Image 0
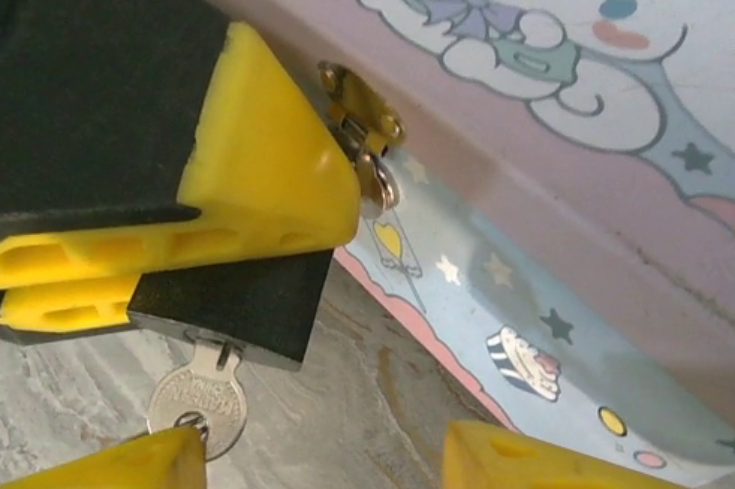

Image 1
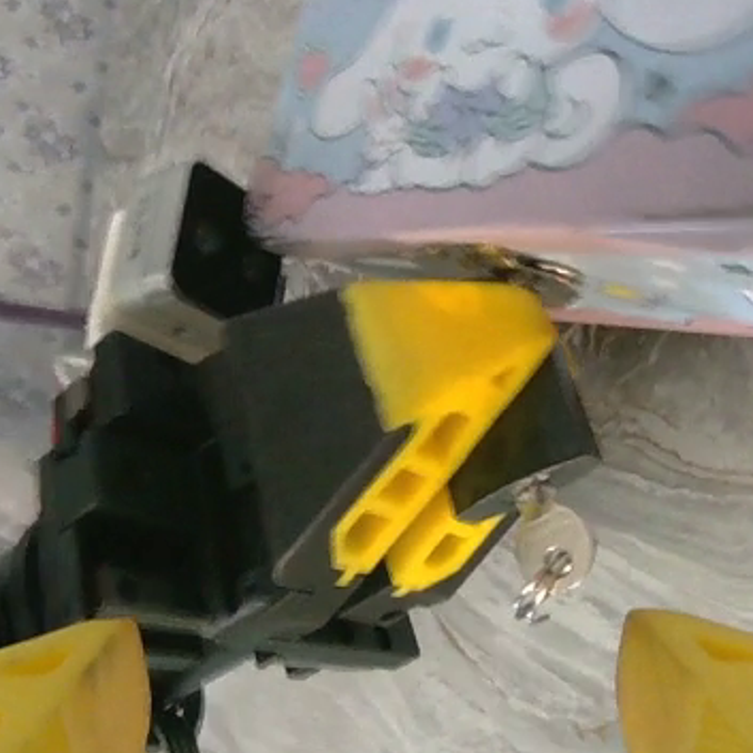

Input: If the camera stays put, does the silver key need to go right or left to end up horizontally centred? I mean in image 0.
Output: Right.
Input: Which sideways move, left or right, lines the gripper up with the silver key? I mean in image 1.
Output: Right.
